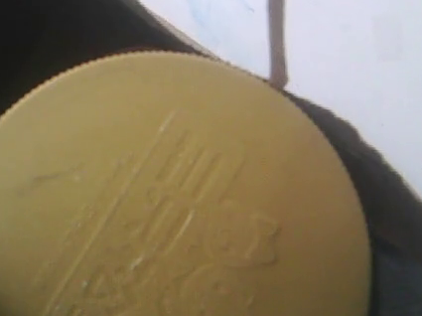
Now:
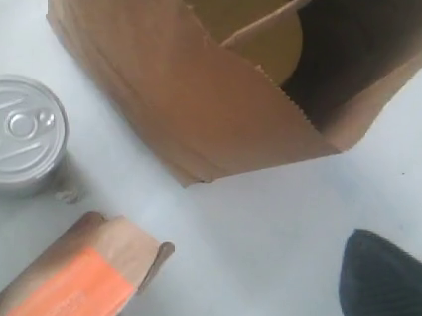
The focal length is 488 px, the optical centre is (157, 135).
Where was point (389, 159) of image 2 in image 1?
[402, 165]
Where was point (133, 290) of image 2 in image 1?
out of view
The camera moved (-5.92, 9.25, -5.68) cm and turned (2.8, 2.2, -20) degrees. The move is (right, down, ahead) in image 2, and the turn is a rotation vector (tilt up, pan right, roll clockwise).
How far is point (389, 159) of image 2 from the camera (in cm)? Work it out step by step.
In image 1: (402, 165)
Lens distortion: small
Without the rotation = (402, 165) rotated by (-2.8, -2.2, 20) degrees = (353, 266)
Disparity in y = 266 - 159 = 107 px
Pixels from centre = 266 - 135 = 131 px
Depth = (focal length × move down - pixels from centre × move ahead) / disparity = (488 × 9.25 - 131 × (-5.68)) / 107 = (4514 - (-744.08)) / 107 = 5258.08 / 107 = 49.1 cm
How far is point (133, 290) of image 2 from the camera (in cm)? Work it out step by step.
In image 1: out of view, so can't triangulate
Estimated depth ≈ 26.0 cm
